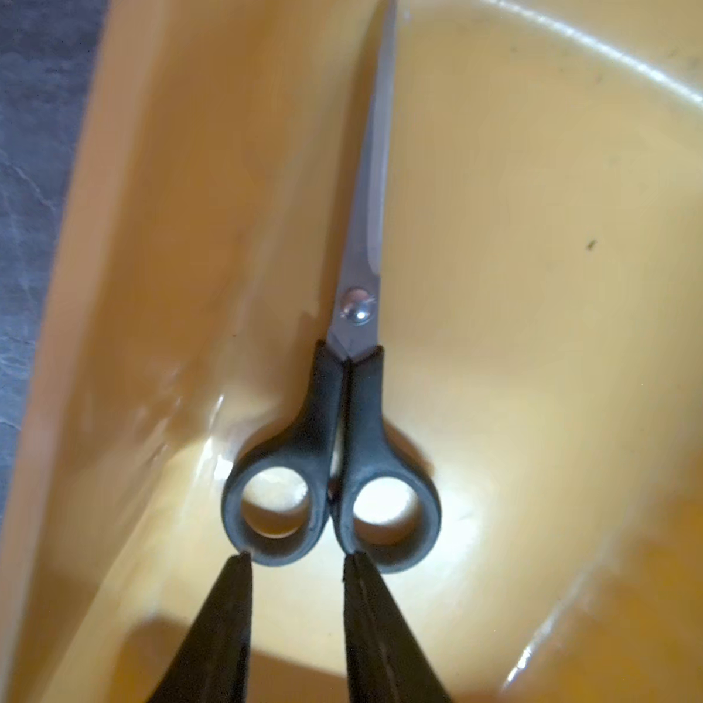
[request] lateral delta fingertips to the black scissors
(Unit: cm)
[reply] right: 1.3 cm
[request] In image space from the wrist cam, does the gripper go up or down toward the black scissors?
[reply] up
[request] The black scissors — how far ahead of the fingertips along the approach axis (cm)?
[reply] ~3.2 cm
